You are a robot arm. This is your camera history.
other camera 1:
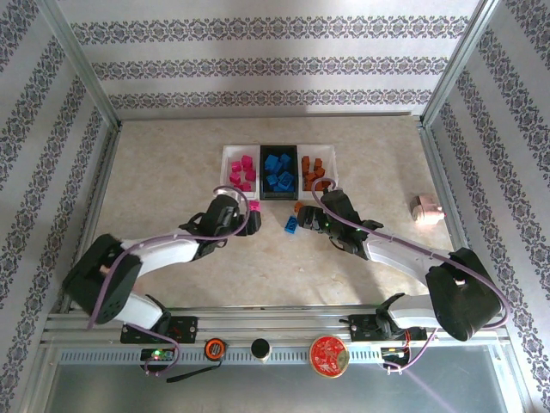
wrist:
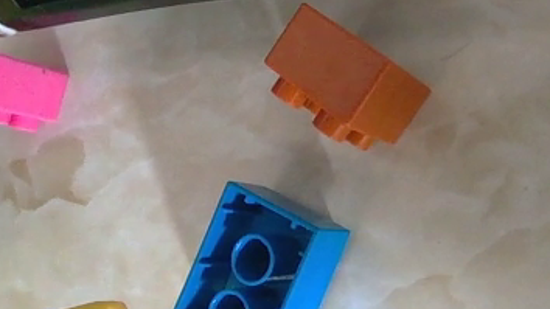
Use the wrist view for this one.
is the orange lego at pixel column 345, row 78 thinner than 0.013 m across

no

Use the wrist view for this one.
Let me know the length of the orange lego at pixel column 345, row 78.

about 0.04 m

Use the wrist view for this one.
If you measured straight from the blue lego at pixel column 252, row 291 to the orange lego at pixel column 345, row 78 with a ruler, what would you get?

about 0.06 m

